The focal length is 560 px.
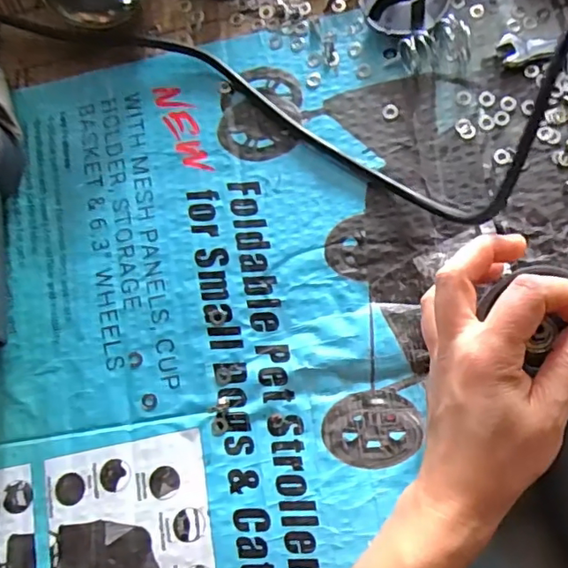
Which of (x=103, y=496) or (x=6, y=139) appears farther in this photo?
(x=6, y=139)

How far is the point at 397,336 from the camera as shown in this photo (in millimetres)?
331

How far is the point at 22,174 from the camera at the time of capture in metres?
0.418

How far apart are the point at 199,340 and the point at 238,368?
3.0 centimetres

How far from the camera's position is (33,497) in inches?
13.85

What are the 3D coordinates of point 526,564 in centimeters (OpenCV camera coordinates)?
(13.4, 15.5, 27.9)

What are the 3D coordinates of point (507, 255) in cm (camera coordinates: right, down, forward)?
(11.5, -1.4, 27.7)

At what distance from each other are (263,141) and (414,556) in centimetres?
27.3

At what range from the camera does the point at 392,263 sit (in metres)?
0.345

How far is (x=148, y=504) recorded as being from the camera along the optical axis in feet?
1.095

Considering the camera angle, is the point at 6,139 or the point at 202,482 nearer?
the point at 202,482

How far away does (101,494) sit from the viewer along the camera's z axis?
0.341m

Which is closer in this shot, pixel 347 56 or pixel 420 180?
pixel 420 180

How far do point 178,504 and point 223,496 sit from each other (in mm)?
28

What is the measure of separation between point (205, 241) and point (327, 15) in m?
0.178

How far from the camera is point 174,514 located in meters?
0.328

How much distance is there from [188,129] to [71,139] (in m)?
0.083

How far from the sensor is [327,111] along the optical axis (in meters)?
0.384

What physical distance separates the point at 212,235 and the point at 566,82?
0.809 feet

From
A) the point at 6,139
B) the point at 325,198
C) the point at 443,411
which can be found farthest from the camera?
the point at 6,139

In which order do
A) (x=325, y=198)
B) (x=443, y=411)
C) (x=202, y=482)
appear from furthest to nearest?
(x=325, y=198), (x=202, y=482), (x=443, y=411)

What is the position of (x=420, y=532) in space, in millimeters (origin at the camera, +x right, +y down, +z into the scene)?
(65, 118, 247)

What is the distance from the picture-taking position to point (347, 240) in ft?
1.161
